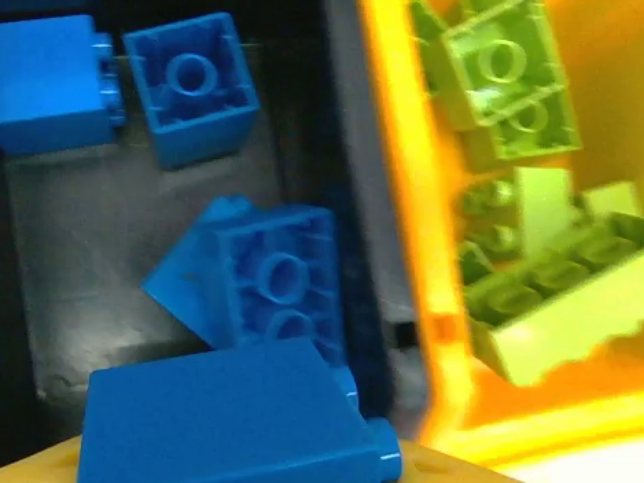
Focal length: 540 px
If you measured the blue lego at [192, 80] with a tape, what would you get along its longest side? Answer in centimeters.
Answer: 4.6 centimeters
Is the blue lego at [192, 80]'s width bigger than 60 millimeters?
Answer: No
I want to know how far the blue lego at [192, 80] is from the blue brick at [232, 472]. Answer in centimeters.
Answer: 13.0 centimeters
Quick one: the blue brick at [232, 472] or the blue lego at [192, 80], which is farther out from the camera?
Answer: The blue lego
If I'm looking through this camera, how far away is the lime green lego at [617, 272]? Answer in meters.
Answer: 0.149 meters
